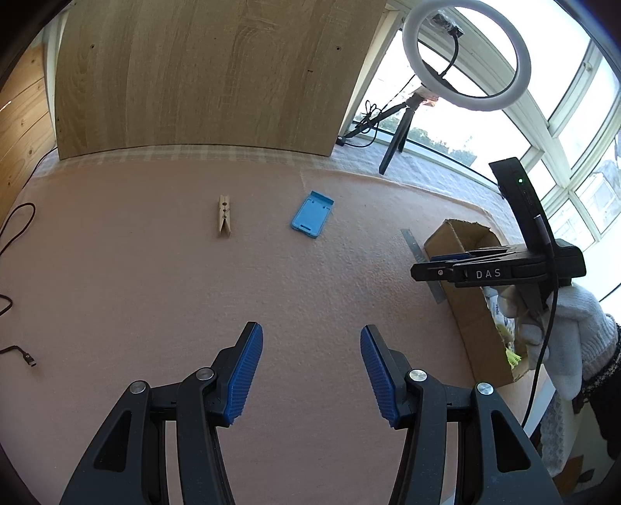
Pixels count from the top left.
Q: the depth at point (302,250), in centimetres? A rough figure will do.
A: 28
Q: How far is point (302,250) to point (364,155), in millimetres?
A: 330
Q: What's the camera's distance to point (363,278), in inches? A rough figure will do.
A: 11
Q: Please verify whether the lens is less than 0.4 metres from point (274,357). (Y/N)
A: Y
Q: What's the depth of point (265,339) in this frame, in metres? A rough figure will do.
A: 0.21
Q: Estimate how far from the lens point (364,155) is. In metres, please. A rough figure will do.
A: 0.48
